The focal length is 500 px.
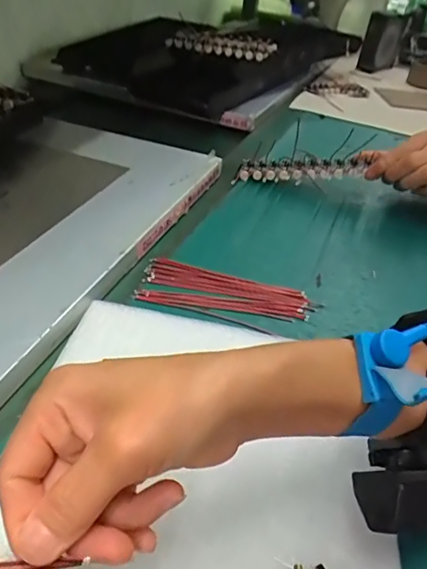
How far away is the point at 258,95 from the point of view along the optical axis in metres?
0.843

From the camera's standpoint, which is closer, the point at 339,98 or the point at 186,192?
the point at 186,192

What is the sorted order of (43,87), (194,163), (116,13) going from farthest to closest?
1. (116,13)
2. (43,87)
3. (194,163)

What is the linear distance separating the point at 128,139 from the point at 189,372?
490mm

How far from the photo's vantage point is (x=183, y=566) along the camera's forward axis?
0.236 meters

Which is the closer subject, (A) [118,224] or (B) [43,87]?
(A) [118,224]

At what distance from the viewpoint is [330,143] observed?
2.665 feet

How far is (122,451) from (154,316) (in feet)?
0.708

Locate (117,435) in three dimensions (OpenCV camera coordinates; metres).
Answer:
(-0.032, 0.051, 0.167)

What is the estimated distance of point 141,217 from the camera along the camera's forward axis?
486mm

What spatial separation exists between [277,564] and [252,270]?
319mm

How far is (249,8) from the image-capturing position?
1.472 meters

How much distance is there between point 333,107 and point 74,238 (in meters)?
0.660

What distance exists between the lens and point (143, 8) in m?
1.201

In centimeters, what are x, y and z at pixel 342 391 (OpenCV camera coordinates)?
(5.5, 4.6, 21.0)

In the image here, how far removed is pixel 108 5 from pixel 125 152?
0.658m

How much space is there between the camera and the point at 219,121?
0.774 meters

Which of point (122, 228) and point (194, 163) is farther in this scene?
point (194, 163)

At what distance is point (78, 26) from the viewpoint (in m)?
1.017

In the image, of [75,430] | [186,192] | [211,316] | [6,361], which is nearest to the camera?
[75,430]

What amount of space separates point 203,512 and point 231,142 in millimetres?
625

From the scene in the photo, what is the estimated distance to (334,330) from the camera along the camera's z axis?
0.406 metres

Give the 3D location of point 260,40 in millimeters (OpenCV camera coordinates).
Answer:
(76, -394, 808)
